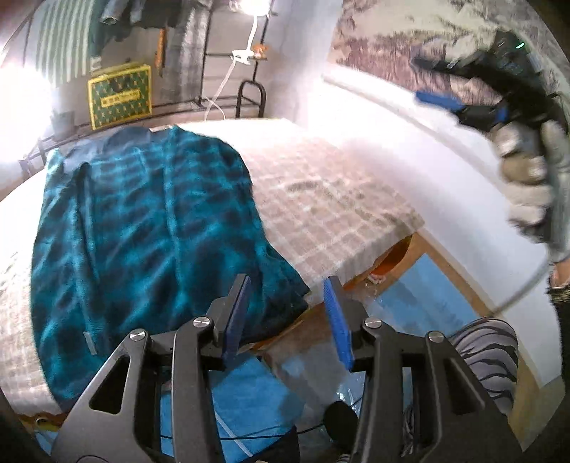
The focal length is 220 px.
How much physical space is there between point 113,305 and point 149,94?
1.051 meters

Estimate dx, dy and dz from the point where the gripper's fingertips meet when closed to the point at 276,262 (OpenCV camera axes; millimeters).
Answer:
(-11, 13, 151)

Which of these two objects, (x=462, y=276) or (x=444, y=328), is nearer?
(x=444, y=328)

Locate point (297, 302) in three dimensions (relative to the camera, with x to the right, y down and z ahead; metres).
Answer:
(0.014, 0.091, 0.246)

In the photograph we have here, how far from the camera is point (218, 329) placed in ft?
0.239

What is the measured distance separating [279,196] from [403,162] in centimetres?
86.3

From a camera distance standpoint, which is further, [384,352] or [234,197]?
[234,197]

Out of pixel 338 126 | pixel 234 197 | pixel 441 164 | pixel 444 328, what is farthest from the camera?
pixel 338 126

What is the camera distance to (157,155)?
44.0cm

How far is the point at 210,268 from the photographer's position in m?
0.241

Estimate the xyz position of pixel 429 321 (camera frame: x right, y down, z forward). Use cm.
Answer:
(53.6, 35.8, 62.7)

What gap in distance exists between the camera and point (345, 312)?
8.4cm

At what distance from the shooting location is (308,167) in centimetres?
55.2

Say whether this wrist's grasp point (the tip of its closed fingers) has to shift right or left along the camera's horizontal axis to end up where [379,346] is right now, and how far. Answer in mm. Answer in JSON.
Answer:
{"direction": "right", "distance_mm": 33}

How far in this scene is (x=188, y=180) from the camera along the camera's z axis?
1.195ft

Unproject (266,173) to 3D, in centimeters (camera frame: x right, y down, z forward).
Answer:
(-4.2, -11.6, 48.3)

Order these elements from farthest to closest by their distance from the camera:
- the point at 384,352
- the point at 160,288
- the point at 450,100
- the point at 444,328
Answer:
1. the point at 444,328
2. the point at 160,288
3. the point at 450,100
4. the point at 384,352

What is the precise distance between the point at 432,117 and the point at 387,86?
29.3cm

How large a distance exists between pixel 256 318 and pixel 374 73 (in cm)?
123.2

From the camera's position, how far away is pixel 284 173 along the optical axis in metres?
0.499

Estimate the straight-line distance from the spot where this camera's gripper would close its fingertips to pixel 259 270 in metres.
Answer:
0.133

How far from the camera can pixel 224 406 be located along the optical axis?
0.291 m

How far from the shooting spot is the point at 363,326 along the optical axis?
7.3cm

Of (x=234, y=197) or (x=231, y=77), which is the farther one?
(x=231, y=77)

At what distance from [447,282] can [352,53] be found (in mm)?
1306

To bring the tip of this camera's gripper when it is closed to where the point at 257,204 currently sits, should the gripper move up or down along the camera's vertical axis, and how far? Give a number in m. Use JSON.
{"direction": "up", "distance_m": 0.073}

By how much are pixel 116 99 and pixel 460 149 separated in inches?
62.47
